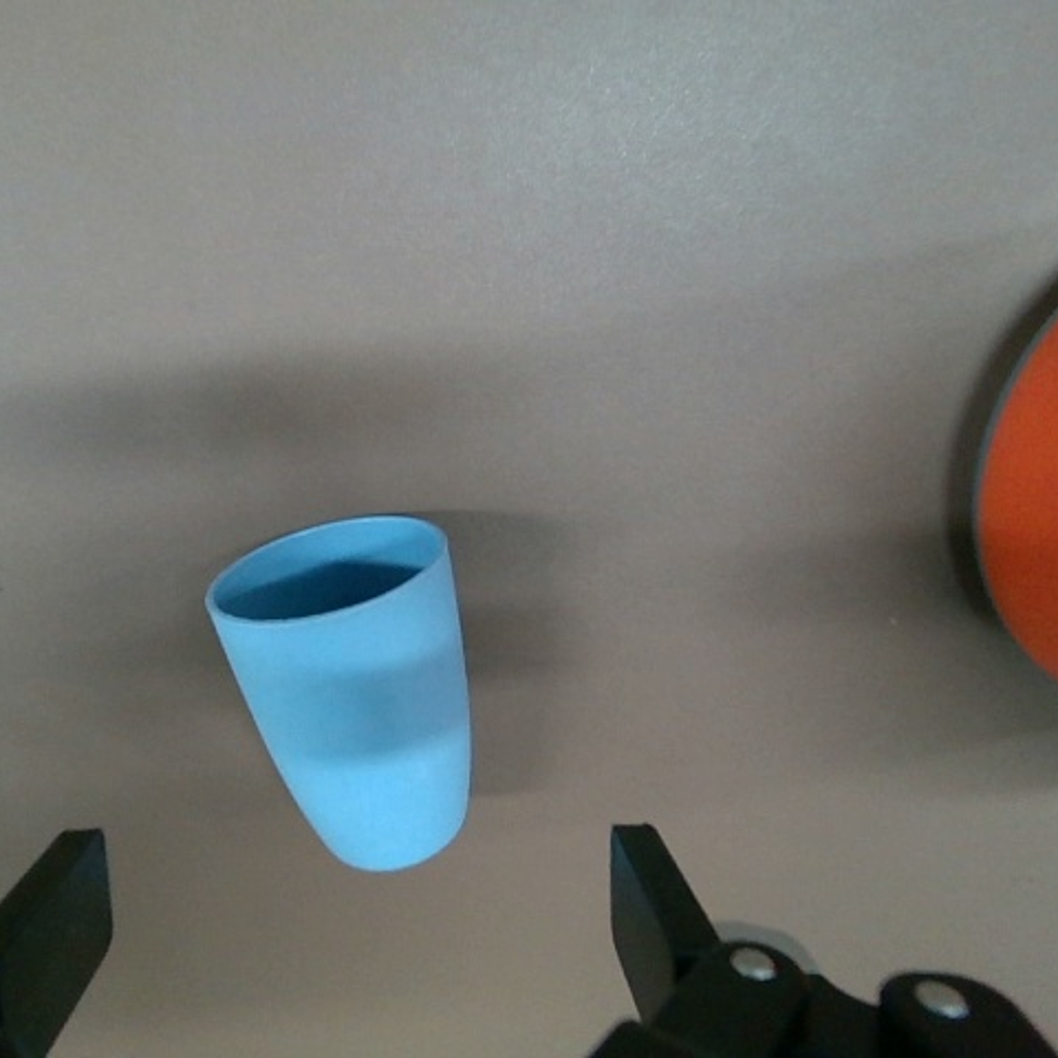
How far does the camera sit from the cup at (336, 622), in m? Maybe 0.253 meters.
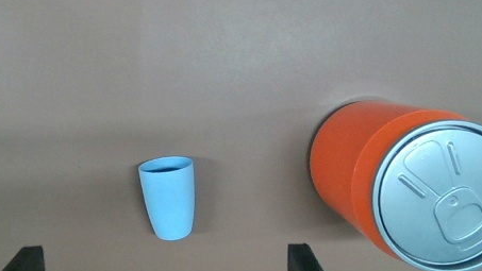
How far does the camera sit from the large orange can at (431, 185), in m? Maybe 0.429 meters.
